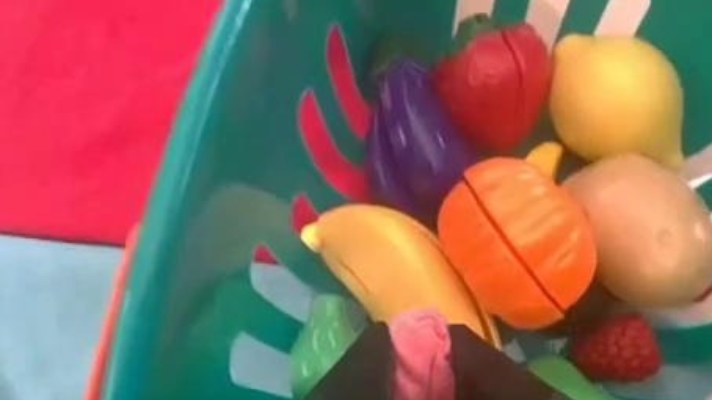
Input: If someone at the camera is told to take the leftmost of the two, which do they pick, the banana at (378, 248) or the red toy strawberry at (615, 353)?
Output: The banana
Input: Suppose a robot must pull the red toy strawberry at (615, 353), not push it, so it lines up with the image centre. Which side of the red toy strawberry at (615, 353) should the gripper hold, left or right?
Output: Left
Input: Suppose the gripper picks items starting from the bottom of the frame and working up. Which of the banana or the red toy strawberry at (615, 353) does it pick second?
Output: The banana
